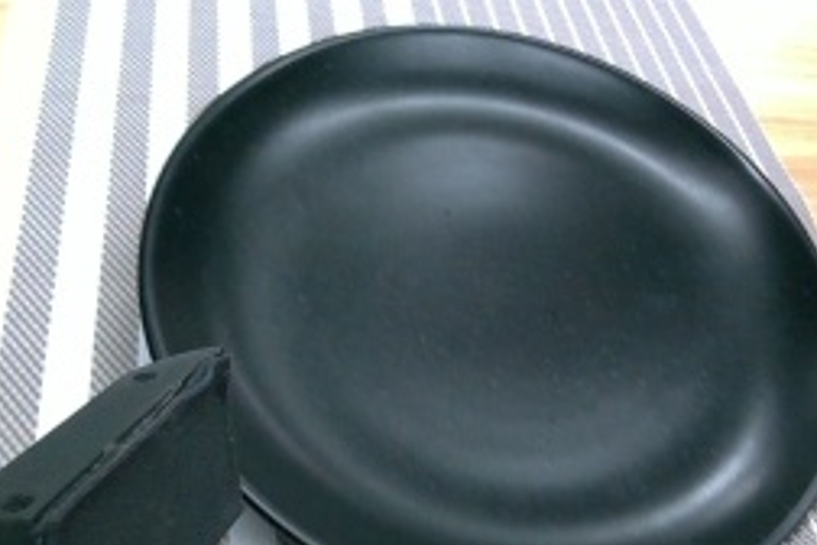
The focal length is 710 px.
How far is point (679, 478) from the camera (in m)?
0.204
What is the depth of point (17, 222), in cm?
20.6
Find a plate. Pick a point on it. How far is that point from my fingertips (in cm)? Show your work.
Where the fingertips would meet: pixel (556, 384), depth ≈ 11.4 cm
Plate: pixel (494, 267), depth ≈ 23.3 cm
Ahead = object depth − fingertip depth = 23.3 − 11.4 = 11.9 cm
Right of the fingertips ≈ -1.0 cm
Down from the fingertips ≈ -3.1 cm
Straight-line distance = √(ahead² + right² + down²) = √(11.9² + (-1.0)² + (-3.1)²) = 12.3 cm
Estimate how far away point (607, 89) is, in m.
0.267
